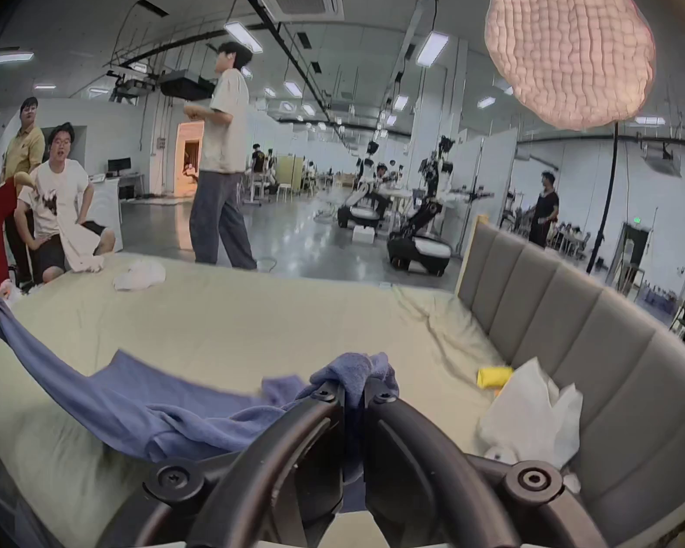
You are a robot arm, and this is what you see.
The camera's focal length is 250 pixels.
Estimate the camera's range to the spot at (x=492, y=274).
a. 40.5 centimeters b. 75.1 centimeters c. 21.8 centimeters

b

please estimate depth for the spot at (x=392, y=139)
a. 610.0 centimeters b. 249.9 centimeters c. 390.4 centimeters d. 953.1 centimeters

a

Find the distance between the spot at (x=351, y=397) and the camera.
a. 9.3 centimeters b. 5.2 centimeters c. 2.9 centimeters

a

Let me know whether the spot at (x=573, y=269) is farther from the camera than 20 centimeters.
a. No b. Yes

b

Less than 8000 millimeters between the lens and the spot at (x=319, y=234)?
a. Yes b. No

a

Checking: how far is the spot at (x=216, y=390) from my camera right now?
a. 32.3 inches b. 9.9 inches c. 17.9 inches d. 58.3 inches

c

